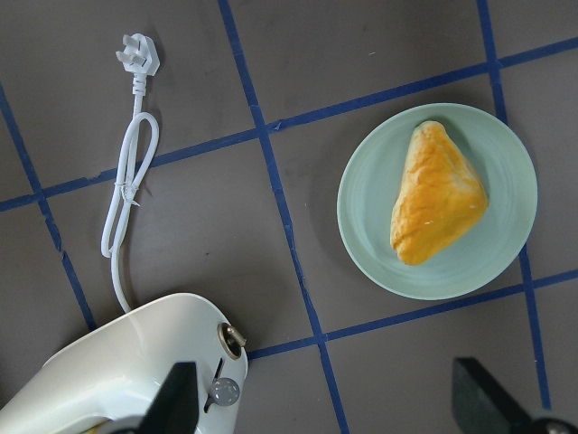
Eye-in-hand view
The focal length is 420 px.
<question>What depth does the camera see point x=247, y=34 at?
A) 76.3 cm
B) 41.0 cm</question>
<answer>B) 41.0 cm</answer>
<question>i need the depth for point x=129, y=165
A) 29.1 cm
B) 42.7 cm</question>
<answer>B) 42.7 cm</answer>
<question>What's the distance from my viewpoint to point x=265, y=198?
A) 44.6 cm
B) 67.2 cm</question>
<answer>A) 44.6 cm</answer>
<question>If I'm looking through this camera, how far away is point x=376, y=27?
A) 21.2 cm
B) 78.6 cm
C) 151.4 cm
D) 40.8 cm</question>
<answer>D) 40.8 cm</answer>
